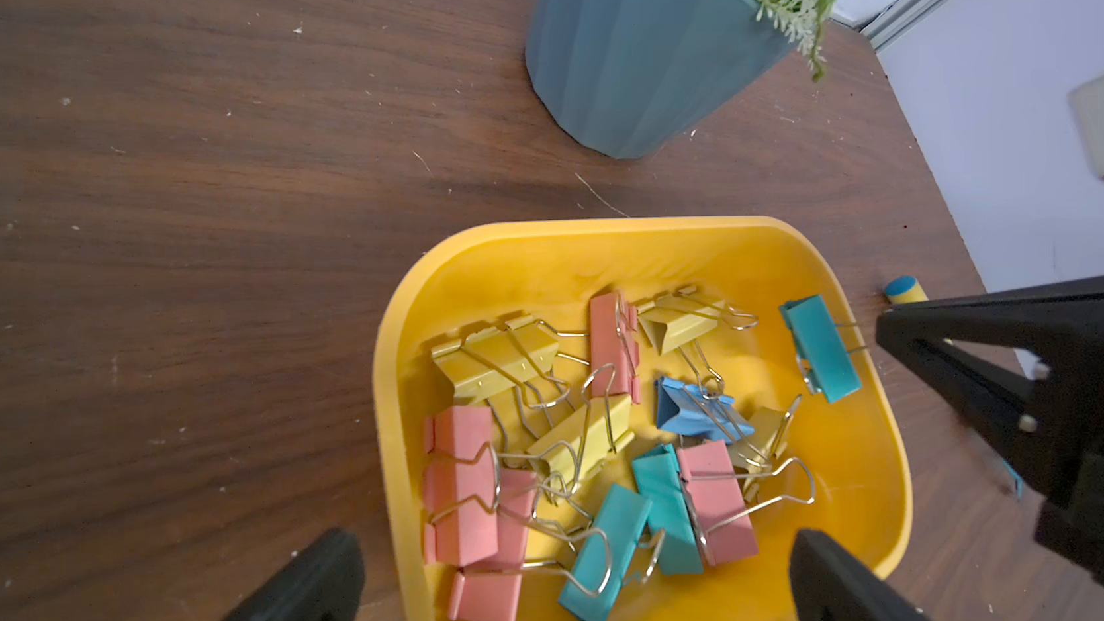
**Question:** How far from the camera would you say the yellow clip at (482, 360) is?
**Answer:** In this image, the depth of the yellow clip at (482, 360) is roughly 19.0 cm.

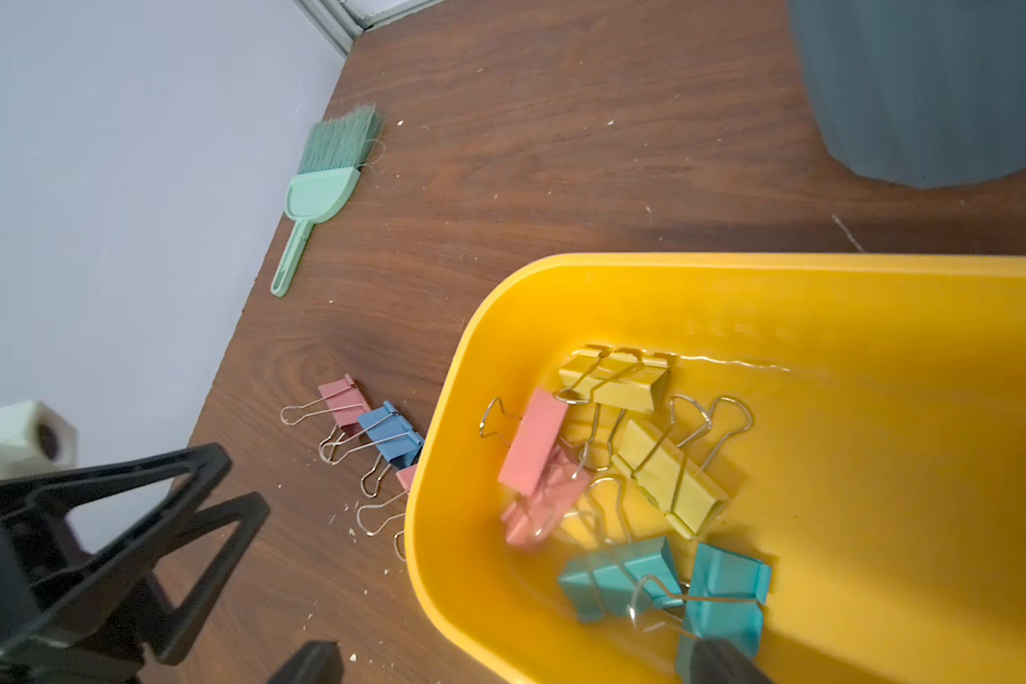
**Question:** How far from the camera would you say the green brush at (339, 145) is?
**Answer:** In this image, the depth of the green brush at (339, 145) is roughly 51.5 cm.

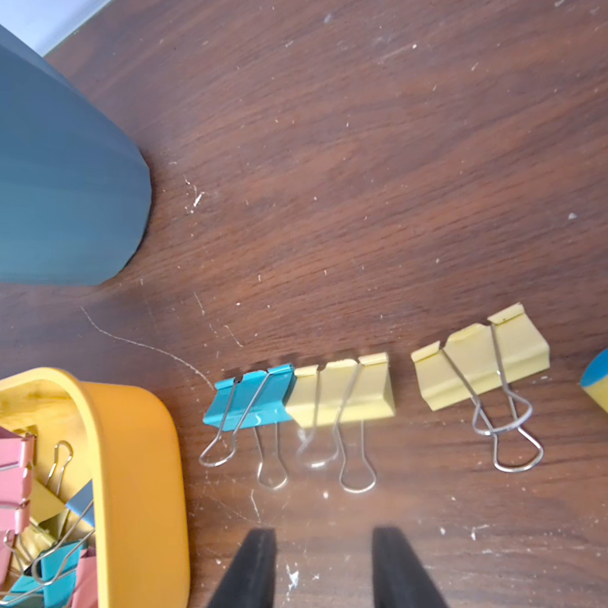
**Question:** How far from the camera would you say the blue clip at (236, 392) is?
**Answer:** In this image, the depth of the blue clip at (236, 392) is roughly 21.7 cm.

